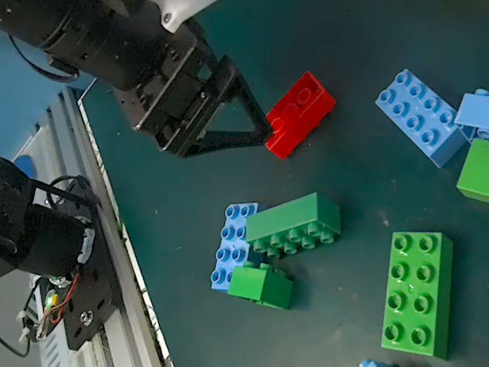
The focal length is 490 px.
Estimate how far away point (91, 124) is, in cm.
65.6
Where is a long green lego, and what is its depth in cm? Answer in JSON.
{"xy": [286, 228], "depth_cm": 34.3}
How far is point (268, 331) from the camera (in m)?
0.35
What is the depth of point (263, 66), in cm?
48.1
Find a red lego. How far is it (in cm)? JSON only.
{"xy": [305, 103], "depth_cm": 39.8}
